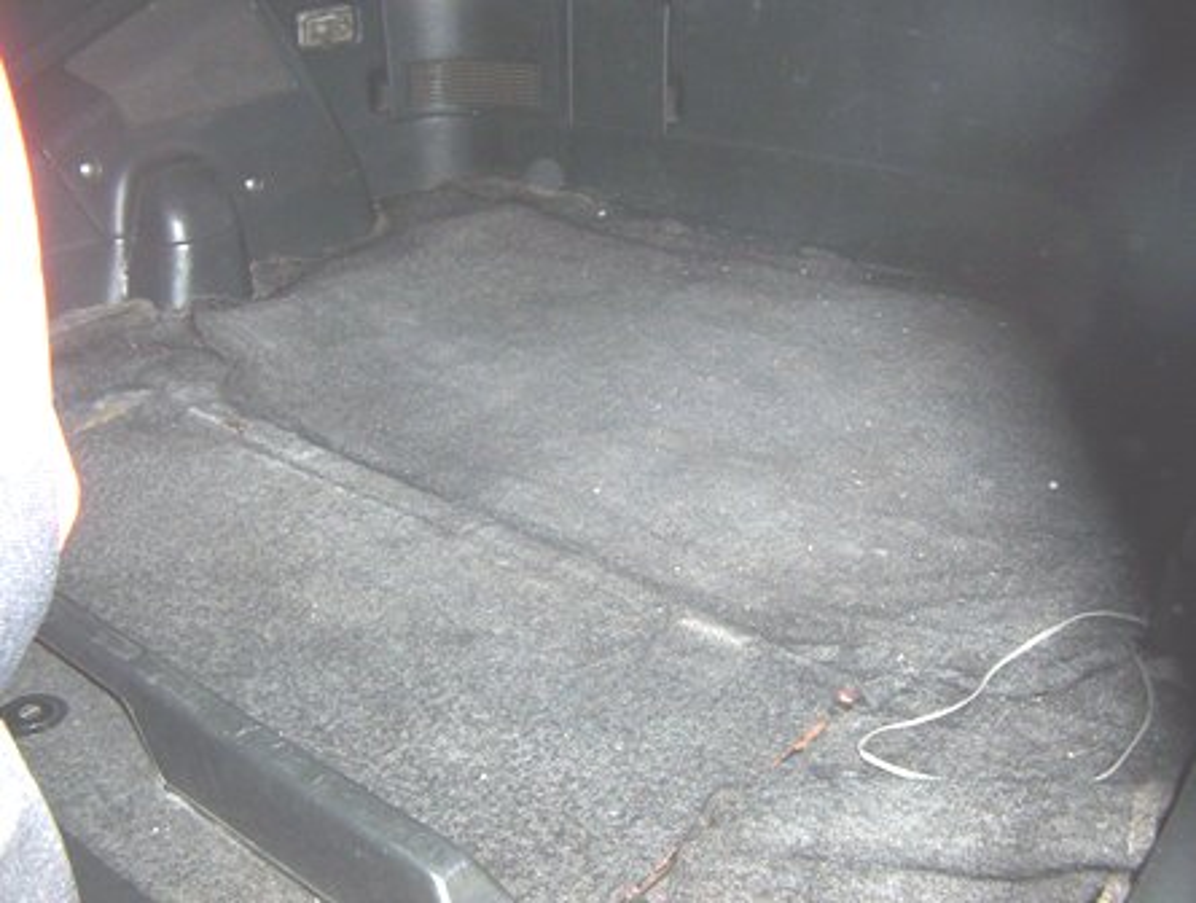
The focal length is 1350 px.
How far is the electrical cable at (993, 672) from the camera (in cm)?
80.5
